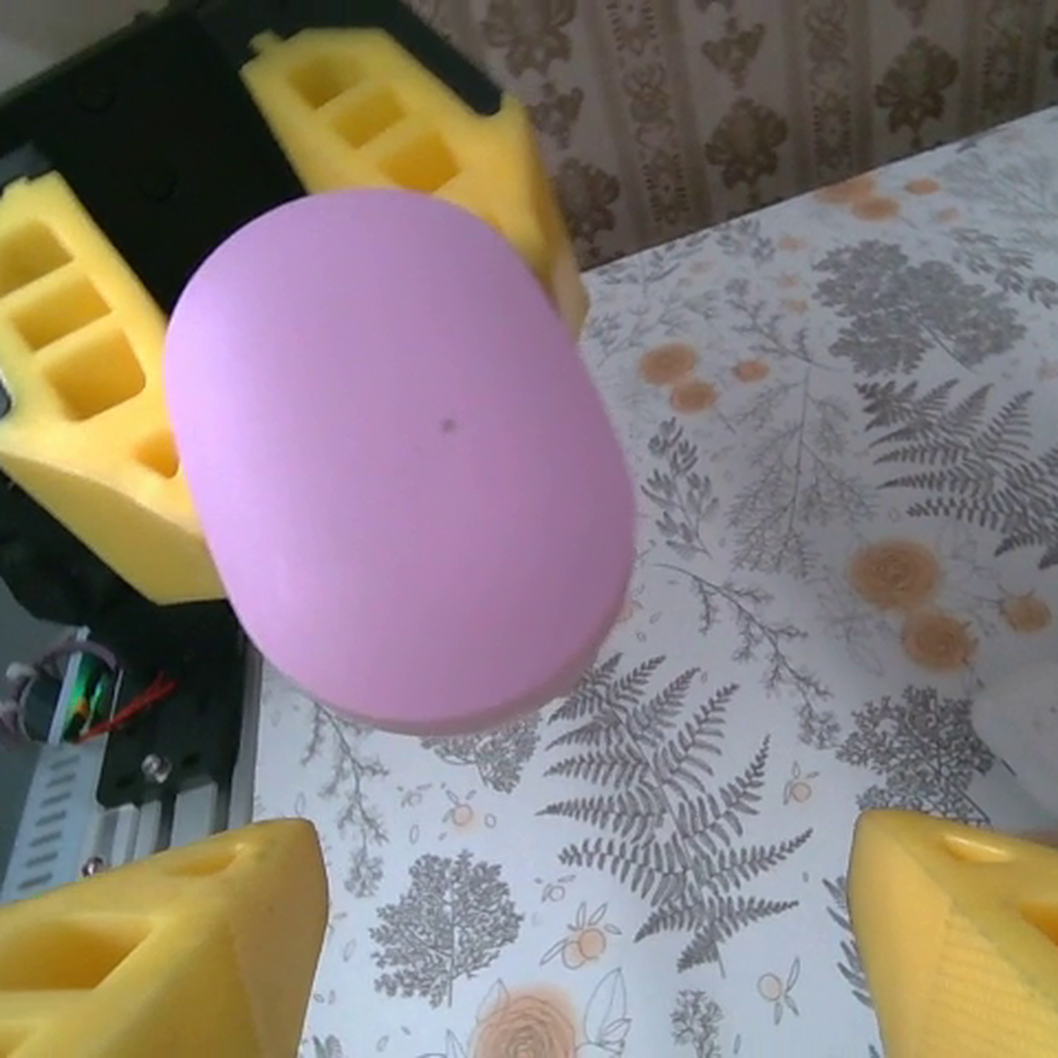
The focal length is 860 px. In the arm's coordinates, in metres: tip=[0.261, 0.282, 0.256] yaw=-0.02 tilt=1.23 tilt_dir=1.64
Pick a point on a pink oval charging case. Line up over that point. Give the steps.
Pink oval charging case: pixel (402, 457)
Where the gripper would land: (588, 856)
Error right in the image ≈ -0.006 m
Error up in the image ≈ 0.020 m
Image right, in the arm's axes = (cos(yaw), sin(yaw)) = (cos(-0.02), sin(-0.02)) = (1.000, -0.020)
Image up, in the arm's axes = (-sin(yaw), cos(yaw)) = (0.020, 1.000)
Move = error right * image right + error up * image up = -0.006 * (1.000, -0.020) + 0.020 * (0.020, 1.000) = (-0.006, 0.020) m
Target = tip + move = (0.261, 0.282) + (-0.006, 0.020) = (0.255, 0.302) m
Length of the move = sqrt((-0.006)^2 + 0.020^2) = 0.021 m
Lined up already (within 0.02 m)? 0.021 >= 0.02, so no
